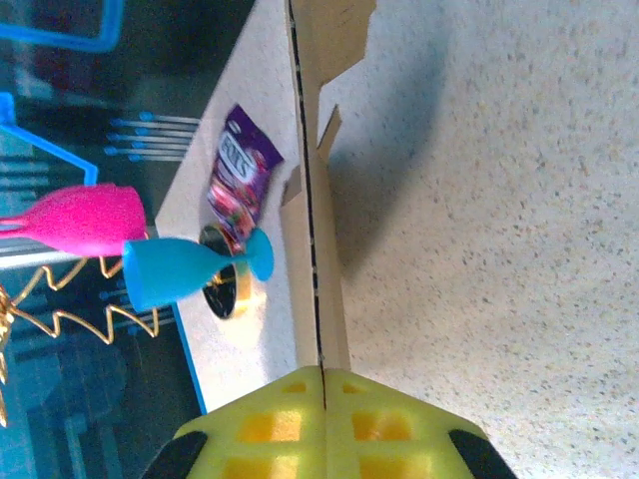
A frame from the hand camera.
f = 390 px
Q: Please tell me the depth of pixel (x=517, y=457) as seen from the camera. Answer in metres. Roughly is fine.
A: roughly 0.28 metres
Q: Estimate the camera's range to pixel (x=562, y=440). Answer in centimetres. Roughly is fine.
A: roughly 26 centimetres
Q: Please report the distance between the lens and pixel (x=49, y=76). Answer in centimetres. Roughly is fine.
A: roughly 47 centimetres
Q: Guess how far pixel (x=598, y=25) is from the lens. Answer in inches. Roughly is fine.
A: roughly 8 inches
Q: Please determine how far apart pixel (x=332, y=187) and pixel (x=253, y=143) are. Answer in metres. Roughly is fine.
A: roughly 0.14 metres
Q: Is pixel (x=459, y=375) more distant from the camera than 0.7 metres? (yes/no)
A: no
